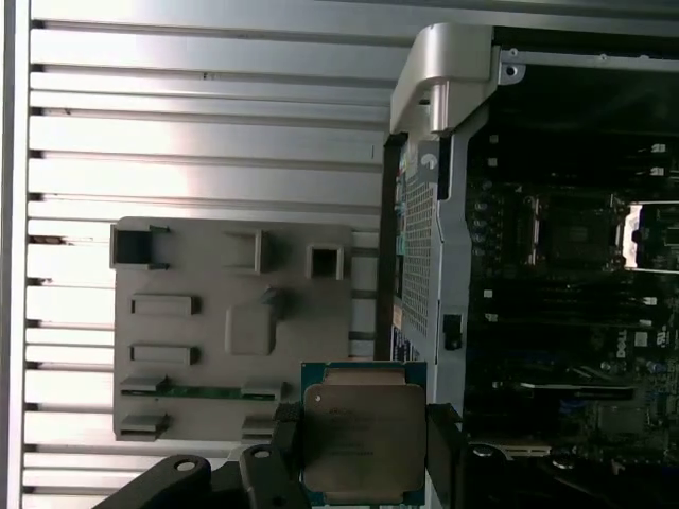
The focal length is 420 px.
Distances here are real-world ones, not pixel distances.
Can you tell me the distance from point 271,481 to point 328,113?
1.155 feet

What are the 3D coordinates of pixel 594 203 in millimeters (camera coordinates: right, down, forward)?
(234, -52, 380)

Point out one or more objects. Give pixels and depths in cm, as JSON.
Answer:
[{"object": "cpu", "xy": [363, 439], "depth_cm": 14.2}]

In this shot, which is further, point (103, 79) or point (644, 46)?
point (103, 79)

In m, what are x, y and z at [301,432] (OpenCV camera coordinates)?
(-0.013, 0.058, 0.141)

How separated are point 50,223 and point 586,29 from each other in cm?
54.3

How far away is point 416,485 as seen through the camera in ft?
0.469

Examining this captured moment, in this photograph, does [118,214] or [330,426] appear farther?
[118,214]

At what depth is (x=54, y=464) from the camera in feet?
1.298

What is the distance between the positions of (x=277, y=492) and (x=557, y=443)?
1.266ft

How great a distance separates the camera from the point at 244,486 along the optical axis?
0.095 metres

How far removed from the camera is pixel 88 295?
1.283 feet

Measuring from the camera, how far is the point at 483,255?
0.380 meters

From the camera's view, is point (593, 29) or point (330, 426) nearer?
point (330, 426)

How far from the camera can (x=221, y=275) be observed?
387 mm

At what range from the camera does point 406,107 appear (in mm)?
276

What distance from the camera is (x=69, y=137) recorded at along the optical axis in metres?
0.386

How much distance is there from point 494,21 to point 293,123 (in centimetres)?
21.6
